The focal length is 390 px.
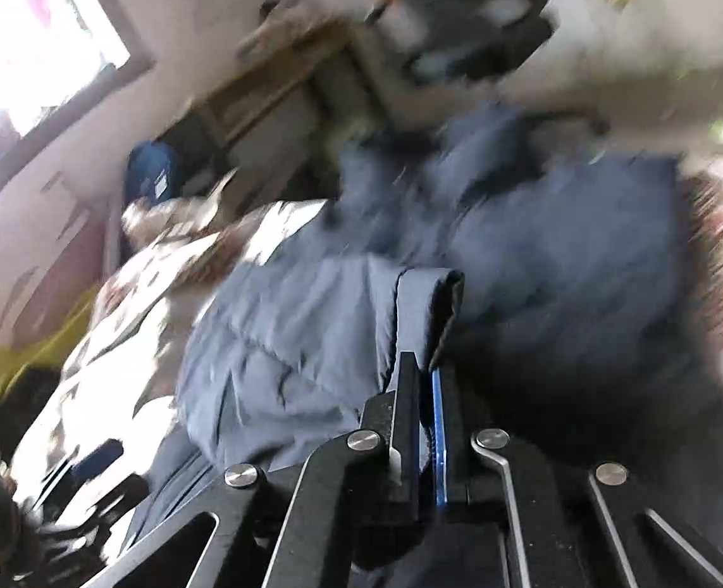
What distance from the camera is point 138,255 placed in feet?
2.344

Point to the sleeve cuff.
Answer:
(427, 305)

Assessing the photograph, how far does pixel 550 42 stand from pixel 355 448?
1900 mm

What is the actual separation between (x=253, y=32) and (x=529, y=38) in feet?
4.511

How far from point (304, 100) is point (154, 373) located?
1.727 metres

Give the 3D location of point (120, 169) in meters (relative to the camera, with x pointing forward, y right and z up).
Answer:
(1.023, -0.785, 0.369)

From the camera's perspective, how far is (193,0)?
1.230 metres

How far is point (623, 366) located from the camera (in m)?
0.174

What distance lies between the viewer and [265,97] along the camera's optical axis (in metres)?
1.115

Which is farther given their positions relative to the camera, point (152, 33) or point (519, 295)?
point (152, 33)

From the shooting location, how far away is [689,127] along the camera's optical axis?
0.887 meters

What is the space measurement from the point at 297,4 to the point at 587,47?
4.529 ft

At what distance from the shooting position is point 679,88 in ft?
3.378

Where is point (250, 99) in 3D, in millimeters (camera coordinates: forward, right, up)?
(1067, -364, 591)

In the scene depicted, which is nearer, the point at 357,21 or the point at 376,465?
the point at 376,465

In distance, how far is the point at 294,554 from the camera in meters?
0.054

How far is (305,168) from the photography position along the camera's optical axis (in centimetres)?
175.5

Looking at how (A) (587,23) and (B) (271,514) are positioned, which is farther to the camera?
(A) (587,23)
